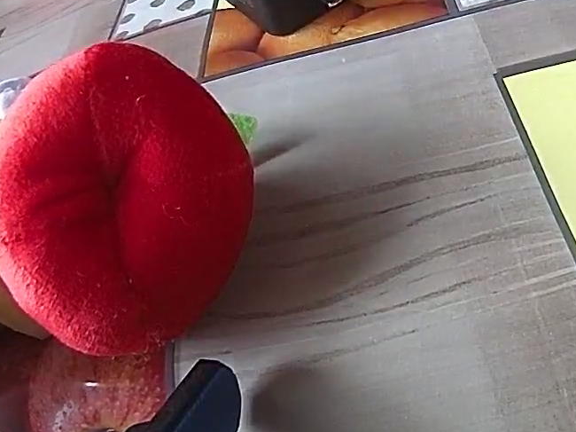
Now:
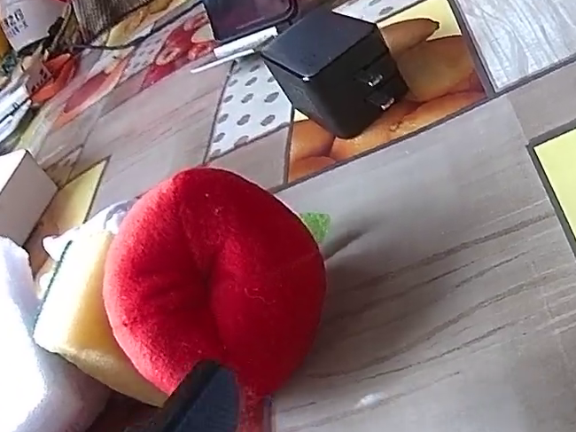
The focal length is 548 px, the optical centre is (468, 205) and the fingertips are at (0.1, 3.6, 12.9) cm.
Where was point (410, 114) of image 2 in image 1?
[356, 19]
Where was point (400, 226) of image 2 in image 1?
[340, 142]
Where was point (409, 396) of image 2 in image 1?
[352, 353]
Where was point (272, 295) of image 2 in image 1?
[194, 214]
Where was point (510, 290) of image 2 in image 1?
[476, 238]
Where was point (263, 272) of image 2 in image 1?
[186, 183]
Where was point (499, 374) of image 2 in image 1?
[463, 338]
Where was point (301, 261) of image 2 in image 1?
[231, 173]
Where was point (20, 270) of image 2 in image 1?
out of view
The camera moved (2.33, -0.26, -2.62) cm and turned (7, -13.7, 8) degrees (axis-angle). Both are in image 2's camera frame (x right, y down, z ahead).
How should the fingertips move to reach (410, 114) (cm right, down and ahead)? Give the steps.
Same point in image 1: (356, 19)
Lens distortion: too large to triangulate
Depth by eye ≈ 23.1 cm
Right of the camera = (x - centre x) × depth / focal length = (410 - 468) × 23.1 / 548 = -2.4 cm
Down from the camera = (y - centre y) × depth / focal length = (114 - 205) × 23.1 / 548 = -3.8 cm
Offset = (right, down, depth) - fingertips = (-2.4, -3.8, 23.1) - (0.1, 3.6, 12.9) = (-2.5, -7.4, 10.2) cm
Is that point where the fingertips would close? no
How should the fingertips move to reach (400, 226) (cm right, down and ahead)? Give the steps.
Same point in image 1: (340, 142)
Lens distortion: small
With the camera's turn undone = (340, 142) rotated by (-7, 13.7, -8) degrees = (471, 219)
Parallax in x = 471 - 400 = 71 px
Pixels from centre = 471 - 468 = 3 px
Depth = (focal length × move right - pixels from centre × move ahead) / parallax = (548 × 2.33 - 3 × (-2.62)) / 71 = (1276.84 - (-7.86)) / 71 = 1284.7 / 71 = 18.1 cm
Right of the camera = (x - centre x) × depth / focal length = (400 - 468) × 18.1 / 548 = -2.2 cm
Down from the camera = (y - centre y) × depth / focal length = (226 - 205) × 18.1 / 548 = 0.7 cm
Offset = (right, down, depth) - fingertips = (-2.2, 0.7, 18.1) - (0.1, 3.6, 12.9) = (-2.3, -2.9, 5.2) cm
Is that point where the fingertips would close? no
